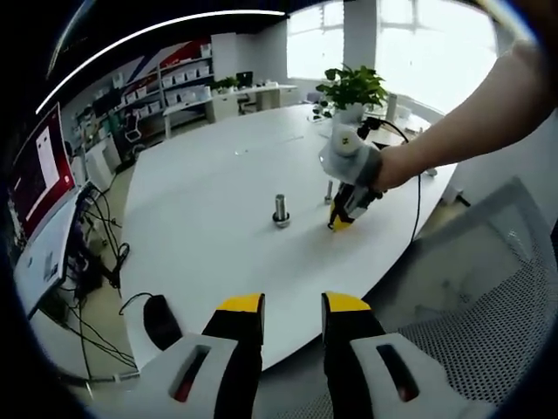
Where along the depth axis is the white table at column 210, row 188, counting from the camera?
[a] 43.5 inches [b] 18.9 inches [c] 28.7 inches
b
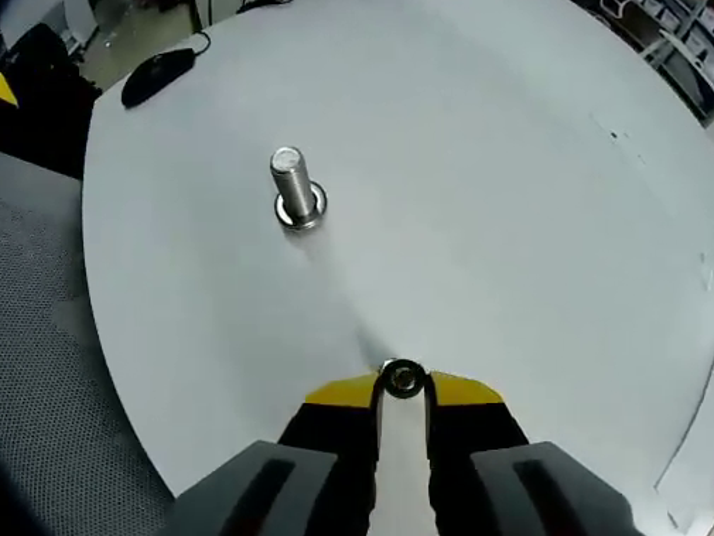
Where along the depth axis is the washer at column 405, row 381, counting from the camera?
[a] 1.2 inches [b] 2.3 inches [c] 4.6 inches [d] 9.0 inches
c
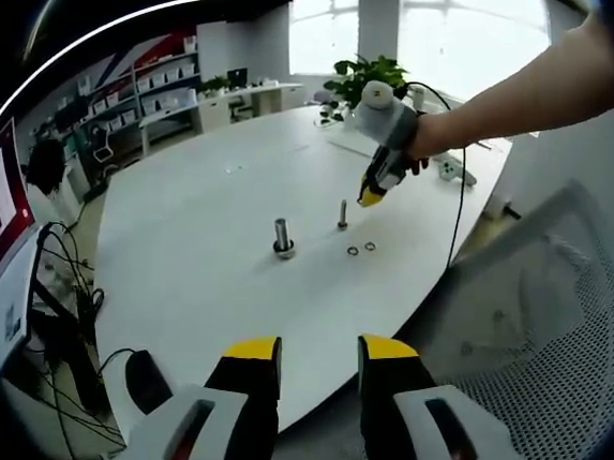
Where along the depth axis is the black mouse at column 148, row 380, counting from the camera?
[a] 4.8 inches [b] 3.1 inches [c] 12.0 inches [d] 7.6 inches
d
